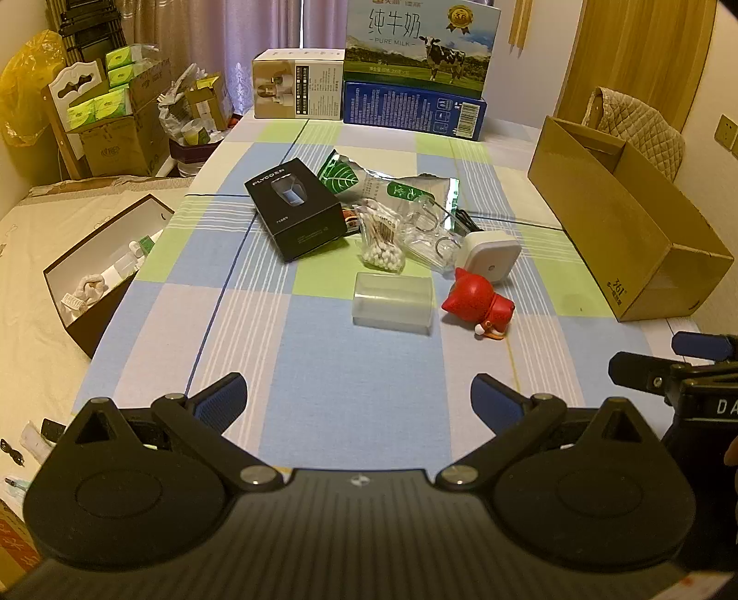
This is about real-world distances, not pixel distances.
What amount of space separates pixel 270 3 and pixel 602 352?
172.8 cm

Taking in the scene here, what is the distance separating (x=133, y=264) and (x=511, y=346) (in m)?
0.789

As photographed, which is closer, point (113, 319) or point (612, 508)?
point (612, 508)

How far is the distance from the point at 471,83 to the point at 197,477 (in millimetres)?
698

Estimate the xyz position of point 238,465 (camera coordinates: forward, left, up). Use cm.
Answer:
(6.1, 2.5, -3.5)

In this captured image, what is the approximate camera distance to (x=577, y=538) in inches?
1.44

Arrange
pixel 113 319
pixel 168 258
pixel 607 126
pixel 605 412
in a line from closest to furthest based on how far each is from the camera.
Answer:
pixel 605 412
pixel 113 319
pixel 168 258
pixel 607 126

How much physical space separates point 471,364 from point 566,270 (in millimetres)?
222

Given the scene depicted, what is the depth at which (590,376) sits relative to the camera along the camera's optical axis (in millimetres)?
291

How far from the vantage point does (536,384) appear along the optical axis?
0.286 m

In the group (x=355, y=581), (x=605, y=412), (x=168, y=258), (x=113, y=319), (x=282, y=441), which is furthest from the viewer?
(x=168, y=258)

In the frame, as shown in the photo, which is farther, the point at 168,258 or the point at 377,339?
the point at 168,258

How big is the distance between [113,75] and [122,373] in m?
1.400

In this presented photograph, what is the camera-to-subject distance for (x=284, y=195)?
372 mm

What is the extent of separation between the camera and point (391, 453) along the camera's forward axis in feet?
0.792

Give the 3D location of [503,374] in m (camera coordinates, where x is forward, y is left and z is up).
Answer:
(0.293, -0.132, -0.076)

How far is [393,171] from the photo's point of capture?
20.27 inches

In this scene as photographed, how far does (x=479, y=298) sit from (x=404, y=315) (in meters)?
0.072

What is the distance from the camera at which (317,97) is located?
59.8cm

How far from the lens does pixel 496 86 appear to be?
1.116m

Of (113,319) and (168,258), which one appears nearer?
(113,319)

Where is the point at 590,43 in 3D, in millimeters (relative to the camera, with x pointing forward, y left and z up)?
(544, -580, 627)

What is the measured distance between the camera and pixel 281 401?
0.864ft
